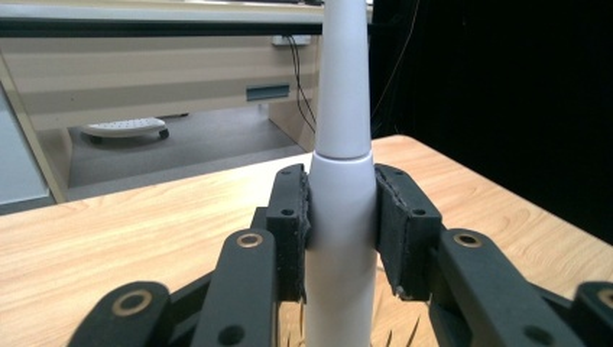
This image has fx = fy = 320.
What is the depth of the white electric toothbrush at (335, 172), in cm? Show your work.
True size ≈ 1.9 cm
Opposite edges: (310, 172), (374, 174)
Size in the image = √((374 − 310)² + (174 − 172)²) = 64 px
Depth = focal length × true size / size in the image = 320 × 1.9 / 64 = 9.5 cm
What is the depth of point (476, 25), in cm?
111.0
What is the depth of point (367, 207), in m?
0.093
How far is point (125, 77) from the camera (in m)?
1.097
